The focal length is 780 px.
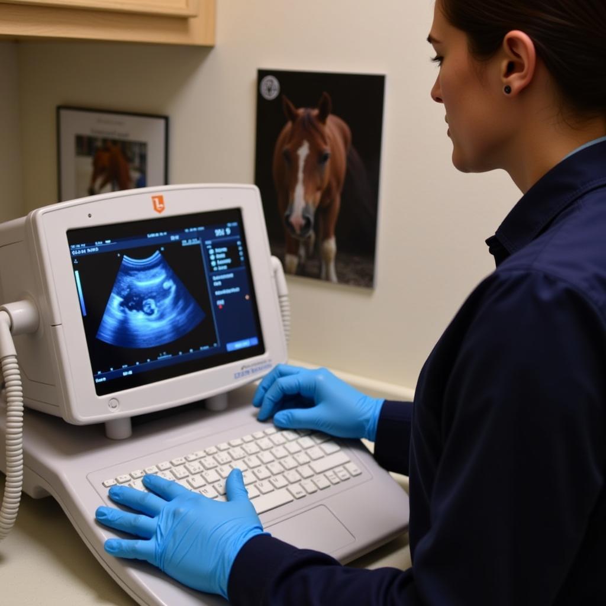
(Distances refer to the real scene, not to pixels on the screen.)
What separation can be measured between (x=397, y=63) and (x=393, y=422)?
0.59m

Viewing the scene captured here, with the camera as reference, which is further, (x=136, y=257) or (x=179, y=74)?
(x=179, y=74)

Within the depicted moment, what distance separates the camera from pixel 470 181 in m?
1.24

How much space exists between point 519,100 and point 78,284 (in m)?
0.54

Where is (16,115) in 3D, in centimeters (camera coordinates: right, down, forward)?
(-62, -40, 169)

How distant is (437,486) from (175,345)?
0.47 m

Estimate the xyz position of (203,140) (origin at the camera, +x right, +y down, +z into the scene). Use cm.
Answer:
(-19, -31, 151)

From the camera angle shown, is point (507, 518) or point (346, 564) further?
point (346, 564)

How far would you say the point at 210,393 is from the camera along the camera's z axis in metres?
1.06

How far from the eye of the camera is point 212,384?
1.06 meters

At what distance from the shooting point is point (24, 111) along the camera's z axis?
1.68m

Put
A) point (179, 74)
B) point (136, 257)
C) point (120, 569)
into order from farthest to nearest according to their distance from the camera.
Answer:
point (179, 74)
point (136, 257)
point (120, 569)

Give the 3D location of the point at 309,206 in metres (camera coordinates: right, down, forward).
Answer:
(0.01, -0.17, 1.40)

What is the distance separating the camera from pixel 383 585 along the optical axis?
0.71 m

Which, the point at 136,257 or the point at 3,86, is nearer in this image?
the point at 136,257

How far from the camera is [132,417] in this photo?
3.43ft

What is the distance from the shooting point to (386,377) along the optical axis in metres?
1.39

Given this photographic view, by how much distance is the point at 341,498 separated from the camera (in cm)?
96

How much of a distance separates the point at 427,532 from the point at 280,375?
1.56ft

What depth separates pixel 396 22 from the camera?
1261 mm

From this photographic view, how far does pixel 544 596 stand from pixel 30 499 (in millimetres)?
659

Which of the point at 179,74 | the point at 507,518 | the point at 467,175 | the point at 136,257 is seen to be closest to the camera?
the point at 507,518

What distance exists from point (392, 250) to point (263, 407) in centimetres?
40
